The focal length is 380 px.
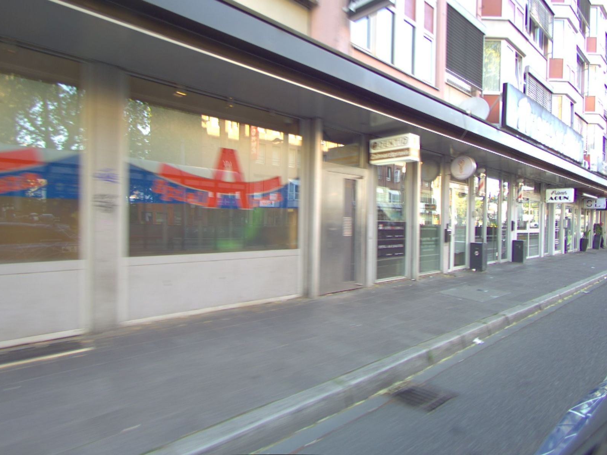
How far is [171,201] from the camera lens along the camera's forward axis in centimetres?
476

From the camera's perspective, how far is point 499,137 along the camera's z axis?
363 inches

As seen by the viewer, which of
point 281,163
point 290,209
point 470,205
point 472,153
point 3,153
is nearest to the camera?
point 3,153

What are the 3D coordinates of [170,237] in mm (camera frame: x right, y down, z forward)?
(-1731, 133, 4795)

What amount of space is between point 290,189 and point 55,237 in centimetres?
345

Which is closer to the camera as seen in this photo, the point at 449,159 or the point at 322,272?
the point at 322,272

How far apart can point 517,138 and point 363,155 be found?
16.9 feet

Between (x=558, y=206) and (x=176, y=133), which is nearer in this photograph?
(x=176, y=133)

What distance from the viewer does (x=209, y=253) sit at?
5.13 m

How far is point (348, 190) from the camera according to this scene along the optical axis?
7082 millimetres

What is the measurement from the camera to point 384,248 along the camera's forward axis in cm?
800

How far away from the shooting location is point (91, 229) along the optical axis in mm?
4065

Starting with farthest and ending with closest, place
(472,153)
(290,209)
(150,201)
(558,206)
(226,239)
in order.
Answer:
(558,206)
(472,153)
(290,209)
(226,239)
(150,201)

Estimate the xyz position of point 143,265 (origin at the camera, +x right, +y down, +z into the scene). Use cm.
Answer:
(-197, 44, 451)

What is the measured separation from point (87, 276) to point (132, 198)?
0.99 metres

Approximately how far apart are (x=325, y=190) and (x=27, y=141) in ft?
14.3

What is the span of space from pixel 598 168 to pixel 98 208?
70.4ft

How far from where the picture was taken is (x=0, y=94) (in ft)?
11.4

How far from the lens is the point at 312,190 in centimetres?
644

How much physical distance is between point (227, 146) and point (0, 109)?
264cm

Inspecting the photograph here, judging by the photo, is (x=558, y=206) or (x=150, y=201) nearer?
(x=150, y=201)

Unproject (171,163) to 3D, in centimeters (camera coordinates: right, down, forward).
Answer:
(-172, -80, 477)

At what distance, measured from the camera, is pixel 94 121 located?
401cm
